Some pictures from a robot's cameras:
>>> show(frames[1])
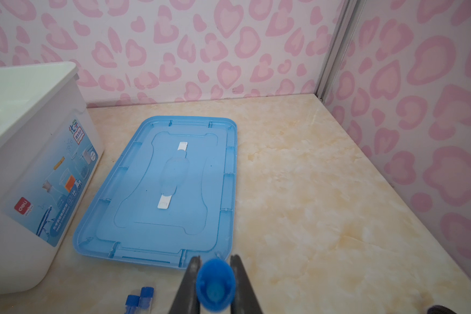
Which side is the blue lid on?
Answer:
left
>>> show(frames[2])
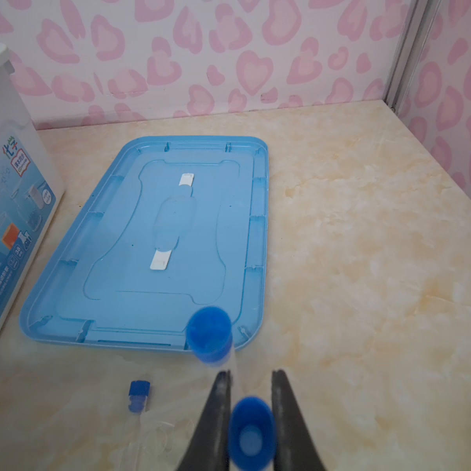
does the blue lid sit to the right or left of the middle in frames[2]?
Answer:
left
